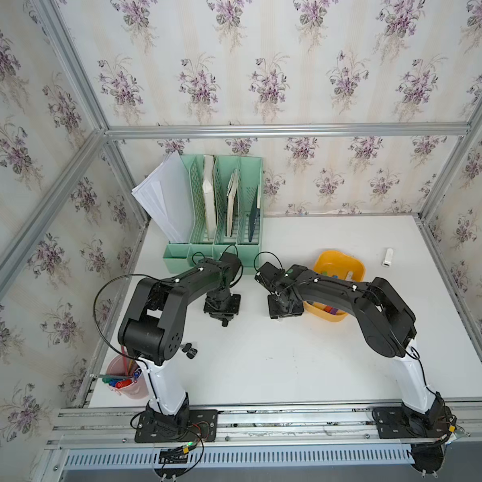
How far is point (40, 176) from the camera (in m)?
0.724
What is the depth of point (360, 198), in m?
1.229
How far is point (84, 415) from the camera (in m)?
0.772
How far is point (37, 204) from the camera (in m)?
0.710
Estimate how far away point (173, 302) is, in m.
0.508
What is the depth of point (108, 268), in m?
1.011
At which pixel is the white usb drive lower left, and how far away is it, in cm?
(223, 354), 102.6 cm
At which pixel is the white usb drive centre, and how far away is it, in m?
(270, 325), 0.924 m
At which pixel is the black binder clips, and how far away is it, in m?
(191, 354), 0.858 m
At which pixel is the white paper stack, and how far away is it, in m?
(167, 195), 0.965 m
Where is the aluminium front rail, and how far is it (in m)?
(261, 428), 0.755 m
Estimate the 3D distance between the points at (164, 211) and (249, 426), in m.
0.690
